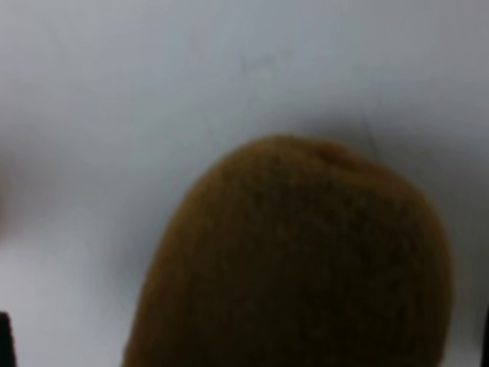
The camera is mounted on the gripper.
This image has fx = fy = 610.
Figure out the three-component gripper-frame offset to the kiwi at (295,301).
right 0.7 centimetres, up 1.4 centimetres, back 0.7 centimetres

